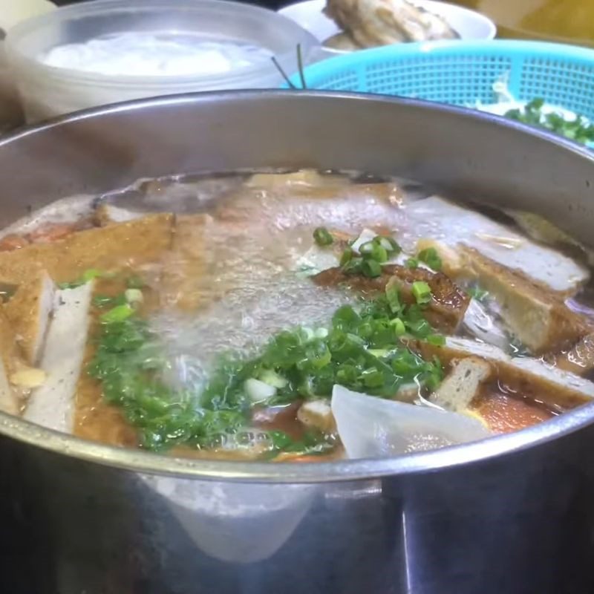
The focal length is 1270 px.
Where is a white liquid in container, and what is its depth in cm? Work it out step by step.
Pixel: (155, 54)
Opposite edges: (39, 56), (271, 54)
Apparent size = √((271 − 39)² + (56 − 54)²) = 232 px
Physical size ≈ 14.8 cm
Depth = focal length × physical size ÷ apparent size = 1270 × 14.8 ÷ 232 = 81.0 cm
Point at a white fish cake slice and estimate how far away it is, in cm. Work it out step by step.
Pixel: (493, 242)
Opposite edges: (405, 206), (585, 281)
Apparent size = √((585 − 405)² + (281 − 206)²) = 195 px
Physical size ≈ 10.3 cm
Depth = focal length × physical size ÷ apparent size = 1270 × 10.3 ÷ 195 = 67.1 cm
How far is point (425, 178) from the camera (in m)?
0.714
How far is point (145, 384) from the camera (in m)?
0.552
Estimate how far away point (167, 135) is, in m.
0.695
